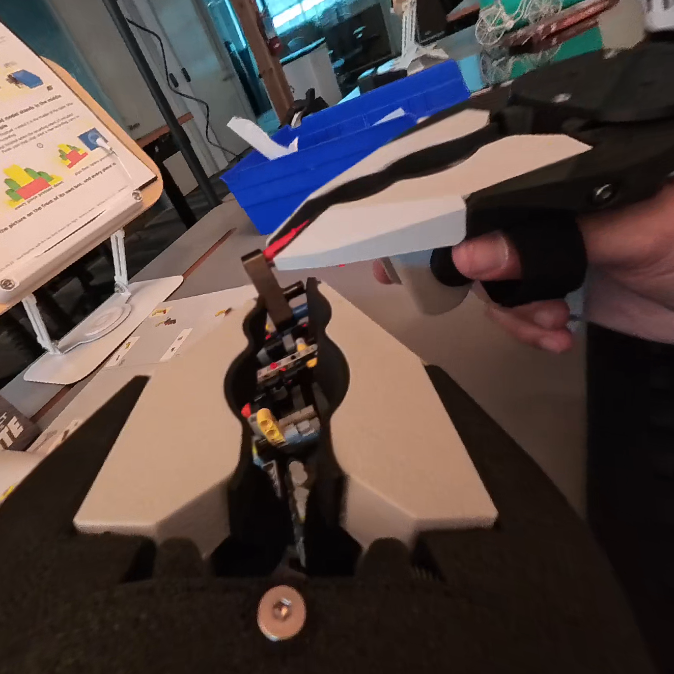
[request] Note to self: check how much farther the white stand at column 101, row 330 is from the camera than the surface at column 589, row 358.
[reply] ~29.3 centimeters
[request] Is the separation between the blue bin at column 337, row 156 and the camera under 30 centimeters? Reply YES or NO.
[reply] NO
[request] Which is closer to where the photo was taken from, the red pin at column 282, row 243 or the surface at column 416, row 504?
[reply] the surface at column 416, row 504
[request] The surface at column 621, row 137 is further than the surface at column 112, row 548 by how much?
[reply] ~7.3 centimeters
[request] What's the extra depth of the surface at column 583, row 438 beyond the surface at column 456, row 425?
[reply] ~13.3 centimeters
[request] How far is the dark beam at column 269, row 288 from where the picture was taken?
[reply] ~14.0 centimeters
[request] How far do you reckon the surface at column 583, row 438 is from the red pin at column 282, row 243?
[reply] ~17.7 centimeters
